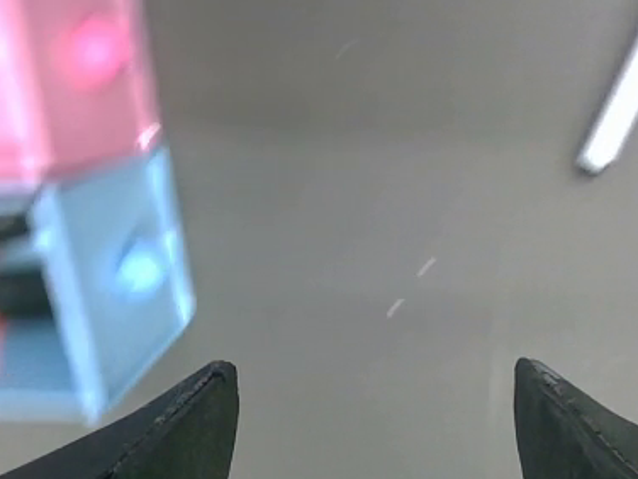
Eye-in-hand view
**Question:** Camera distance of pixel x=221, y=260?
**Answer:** 27.9 centimeters

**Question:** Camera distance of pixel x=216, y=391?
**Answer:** 13.1 centimeters

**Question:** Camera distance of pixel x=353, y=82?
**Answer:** 25.2 centimeters

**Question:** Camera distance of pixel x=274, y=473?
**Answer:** 29.5 centimeters

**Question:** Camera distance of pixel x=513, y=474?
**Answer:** 26.9 centimeters

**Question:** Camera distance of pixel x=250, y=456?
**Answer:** 29.6 centimeters

